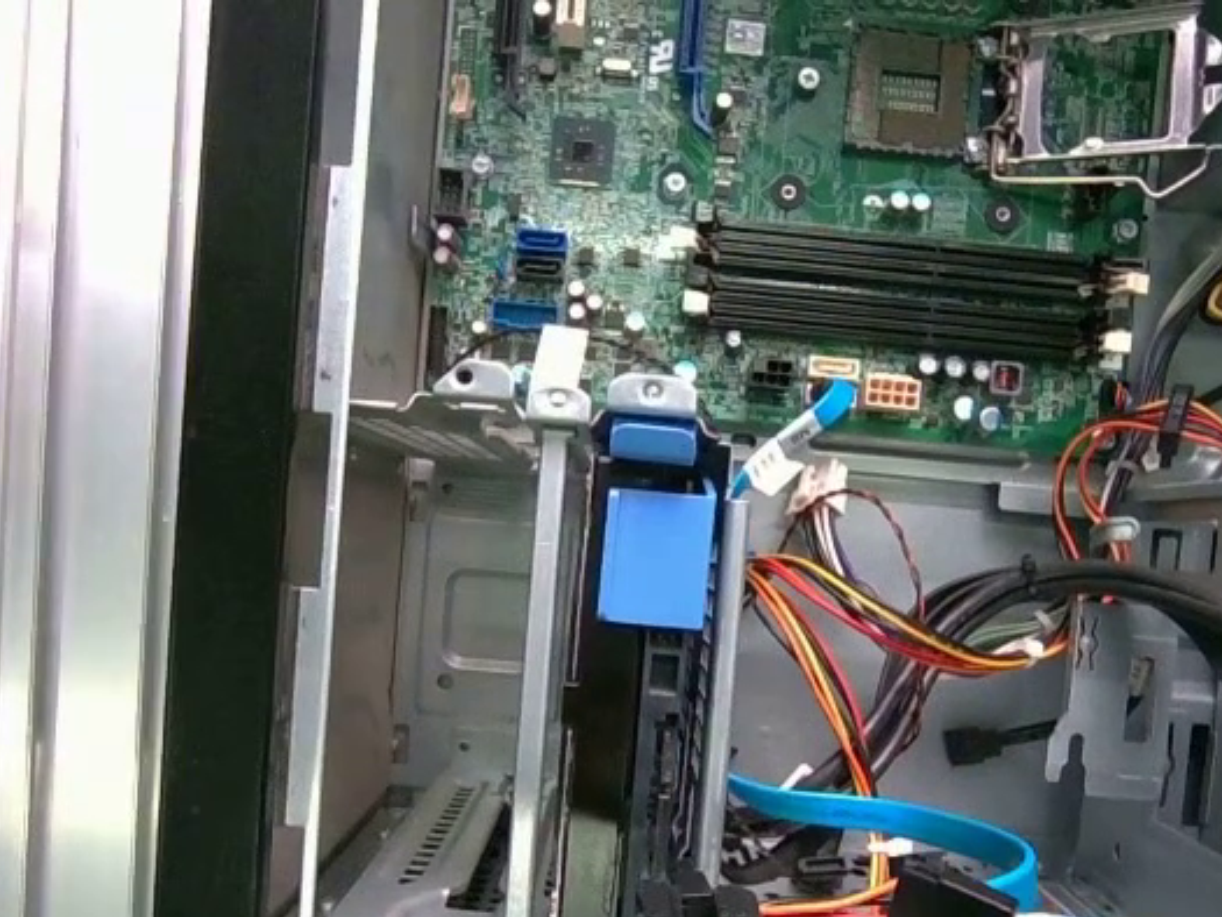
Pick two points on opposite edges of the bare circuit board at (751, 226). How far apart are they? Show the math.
Physical size ≈ 24.3 cm
Endpoints: (431, 226), (1144, 226)
Apparent size = 1144 − 431 = 713 px
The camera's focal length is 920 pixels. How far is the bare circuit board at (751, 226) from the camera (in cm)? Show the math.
Distance from the camera = focal length × physical size / apparent size = 920 × 24.3 / 713 = 31.4 cm
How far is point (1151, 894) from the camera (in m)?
0.28
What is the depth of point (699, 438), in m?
0.18
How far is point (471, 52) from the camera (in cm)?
30.9
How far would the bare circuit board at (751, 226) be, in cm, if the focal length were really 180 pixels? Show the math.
Distance from the camera = focal length × physical size / apparent size = 180 × 24.3 / 713 = 6.1 cm
